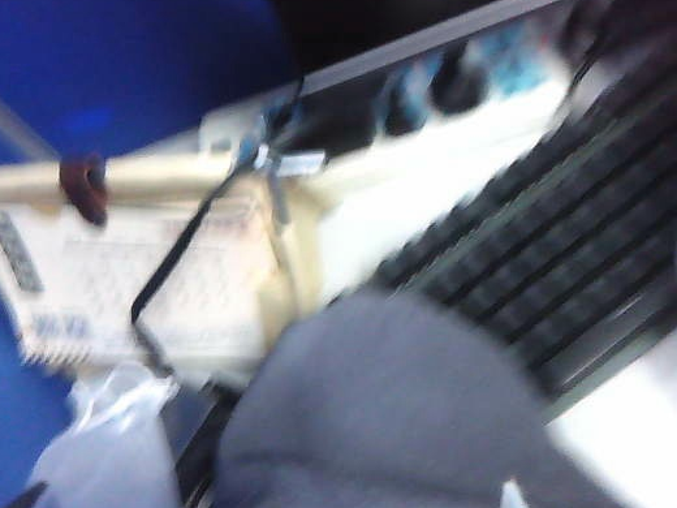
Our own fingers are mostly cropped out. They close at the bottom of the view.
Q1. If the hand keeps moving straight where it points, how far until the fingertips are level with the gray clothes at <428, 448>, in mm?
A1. 119 mm

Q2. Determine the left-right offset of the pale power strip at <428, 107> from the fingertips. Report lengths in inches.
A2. right by 2.9 in

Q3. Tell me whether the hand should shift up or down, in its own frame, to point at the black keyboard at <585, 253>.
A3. down

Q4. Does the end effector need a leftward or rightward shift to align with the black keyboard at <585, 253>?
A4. right

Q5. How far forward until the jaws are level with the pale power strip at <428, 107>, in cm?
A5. 35.8 cm

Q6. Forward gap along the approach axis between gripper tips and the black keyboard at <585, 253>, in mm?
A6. 238 mm

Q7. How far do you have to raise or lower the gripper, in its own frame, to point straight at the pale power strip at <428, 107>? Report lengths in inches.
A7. down by 1.4 in

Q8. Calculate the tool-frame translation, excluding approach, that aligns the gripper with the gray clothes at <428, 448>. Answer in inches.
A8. right by 1.9 in, down by 4.7 in

